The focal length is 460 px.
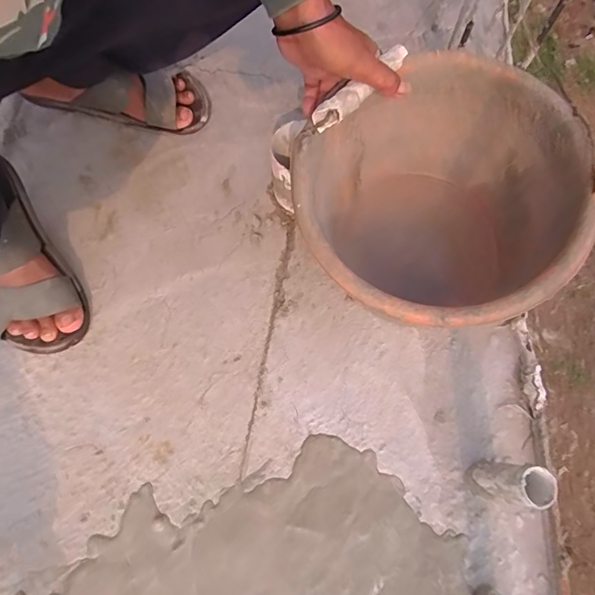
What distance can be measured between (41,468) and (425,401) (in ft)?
1.40

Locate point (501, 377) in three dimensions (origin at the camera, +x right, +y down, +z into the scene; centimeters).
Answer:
(23.5, 9.1, 53.8)

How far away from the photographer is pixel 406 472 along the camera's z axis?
0.51m

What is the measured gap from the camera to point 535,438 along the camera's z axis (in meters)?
0.51

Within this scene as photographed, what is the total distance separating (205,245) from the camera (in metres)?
0.61

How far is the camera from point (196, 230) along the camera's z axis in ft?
2.02

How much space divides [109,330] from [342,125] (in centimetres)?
36.5

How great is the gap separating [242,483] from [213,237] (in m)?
0.30

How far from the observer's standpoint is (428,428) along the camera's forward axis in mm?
525

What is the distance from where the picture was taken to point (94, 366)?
0.56m

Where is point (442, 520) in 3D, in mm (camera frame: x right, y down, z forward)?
(151, 229, 495)

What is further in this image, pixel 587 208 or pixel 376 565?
pixel 376 565

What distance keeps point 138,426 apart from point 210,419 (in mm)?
80

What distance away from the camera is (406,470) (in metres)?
0.52

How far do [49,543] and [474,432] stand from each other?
1.508 feet

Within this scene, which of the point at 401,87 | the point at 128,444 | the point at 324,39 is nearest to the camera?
the point at 324,39

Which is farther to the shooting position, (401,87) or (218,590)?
(218,590)

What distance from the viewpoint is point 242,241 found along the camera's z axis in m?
0.61

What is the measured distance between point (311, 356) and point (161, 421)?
0.18 m

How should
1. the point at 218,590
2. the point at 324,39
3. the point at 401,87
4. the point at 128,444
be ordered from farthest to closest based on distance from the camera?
the point at 128,444, the point at 218,590, the point at 401,87, the point at 324,39

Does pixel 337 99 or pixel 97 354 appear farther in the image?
pixel 97 354

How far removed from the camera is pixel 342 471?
1.662 feet

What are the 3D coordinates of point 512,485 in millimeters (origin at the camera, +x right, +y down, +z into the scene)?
(186, 160, 408)
